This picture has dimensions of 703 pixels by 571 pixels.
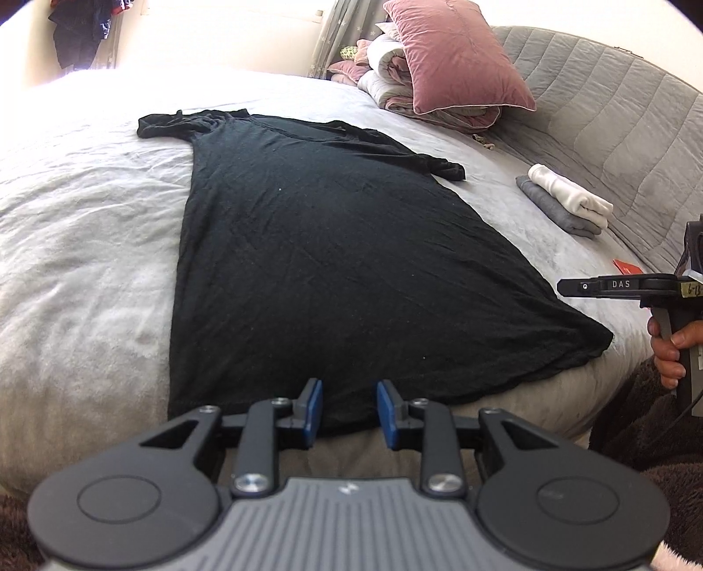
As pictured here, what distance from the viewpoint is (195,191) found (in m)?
0.264

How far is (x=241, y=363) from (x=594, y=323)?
326 millimetres

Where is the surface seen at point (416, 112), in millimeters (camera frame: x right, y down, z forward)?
(219, -641, 910)

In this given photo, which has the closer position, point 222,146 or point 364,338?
point 364,338

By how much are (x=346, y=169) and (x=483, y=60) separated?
32.50 inches

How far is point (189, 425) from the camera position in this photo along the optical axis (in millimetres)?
85

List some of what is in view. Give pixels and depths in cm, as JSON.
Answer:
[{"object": "rolled quilt", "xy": [395, 88], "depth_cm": 98.4}, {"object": "pink pillow", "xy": [457, 57], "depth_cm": 77.3}, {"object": "black T-shirt", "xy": [317, 263], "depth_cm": 23.8}]

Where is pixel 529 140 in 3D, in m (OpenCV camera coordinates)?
(0.669, -0.631, 0.968)

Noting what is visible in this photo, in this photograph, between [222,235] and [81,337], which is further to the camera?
[222,235]

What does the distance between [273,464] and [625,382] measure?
0.424 metres

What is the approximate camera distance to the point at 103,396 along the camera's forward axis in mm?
124

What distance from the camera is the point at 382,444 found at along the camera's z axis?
16.5cm

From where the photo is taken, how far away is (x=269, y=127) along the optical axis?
478 millimetres

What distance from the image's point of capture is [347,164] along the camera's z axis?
1.386ft

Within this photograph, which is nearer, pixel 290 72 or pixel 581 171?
pixel 581 171

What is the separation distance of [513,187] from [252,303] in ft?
2.295

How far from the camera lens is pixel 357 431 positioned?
6.41 inches

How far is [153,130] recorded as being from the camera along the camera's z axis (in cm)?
36.8
